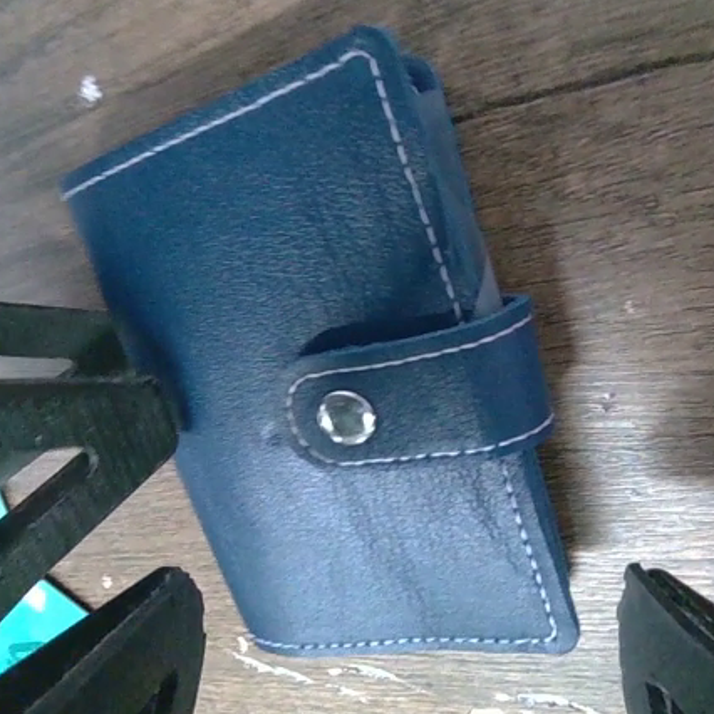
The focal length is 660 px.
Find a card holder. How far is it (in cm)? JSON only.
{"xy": [290, 262], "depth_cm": 10.2}
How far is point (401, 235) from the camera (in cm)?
9.4
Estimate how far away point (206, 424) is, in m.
0.121
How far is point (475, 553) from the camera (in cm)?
11.1
